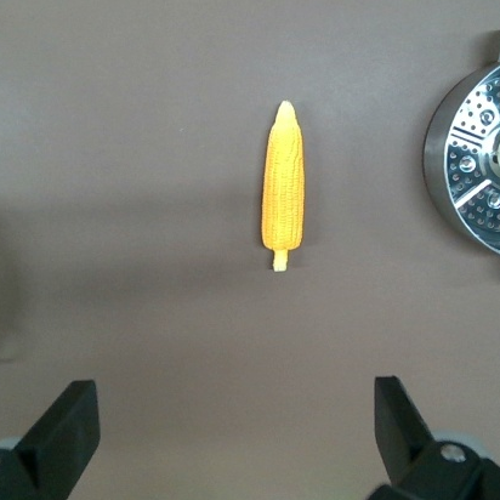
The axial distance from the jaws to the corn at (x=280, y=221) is 406 millimeters.
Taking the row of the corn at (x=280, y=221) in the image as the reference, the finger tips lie below it.
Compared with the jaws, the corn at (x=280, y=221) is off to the right.
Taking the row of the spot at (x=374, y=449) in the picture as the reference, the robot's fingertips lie above it.
